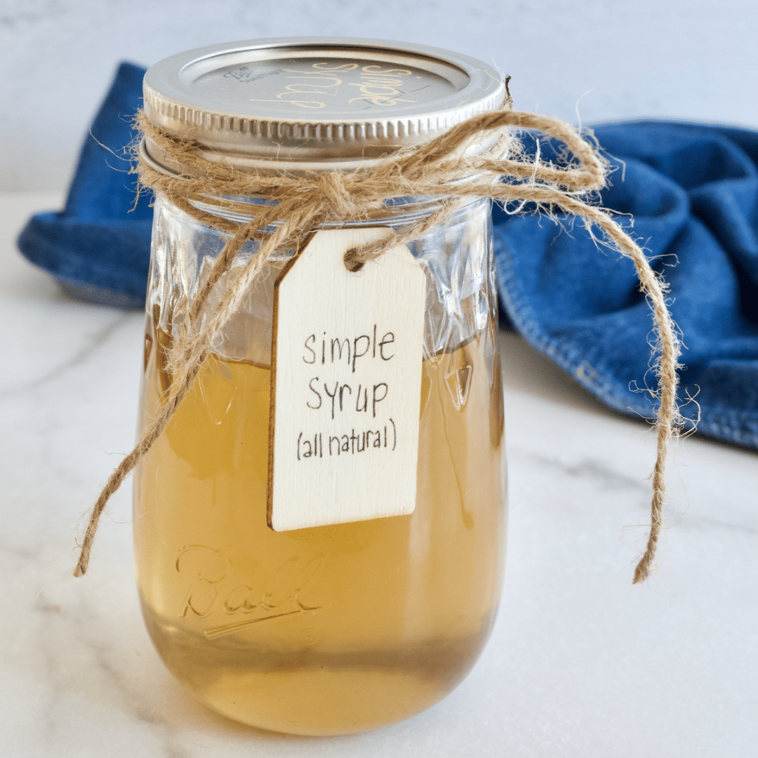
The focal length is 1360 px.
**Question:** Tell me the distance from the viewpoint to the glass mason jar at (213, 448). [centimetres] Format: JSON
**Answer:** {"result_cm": 29.0}

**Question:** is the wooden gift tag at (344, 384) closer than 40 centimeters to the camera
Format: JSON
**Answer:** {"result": true}

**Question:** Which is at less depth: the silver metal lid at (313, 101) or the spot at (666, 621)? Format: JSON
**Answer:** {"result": "silver metal lid at (313, 101)"}

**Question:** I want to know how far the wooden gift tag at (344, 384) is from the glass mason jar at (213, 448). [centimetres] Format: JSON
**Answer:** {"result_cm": 3.7}

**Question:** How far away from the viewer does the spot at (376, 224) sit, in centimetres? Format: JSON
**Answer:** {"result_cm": 26.7}

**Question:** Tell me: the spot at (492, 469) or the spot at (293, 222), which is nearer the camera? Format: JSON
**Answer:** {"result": "spot at (293, 222)"}

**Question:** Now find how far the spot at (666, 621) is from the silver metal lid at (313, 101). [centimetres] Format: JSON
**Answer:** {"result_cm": 18.3}

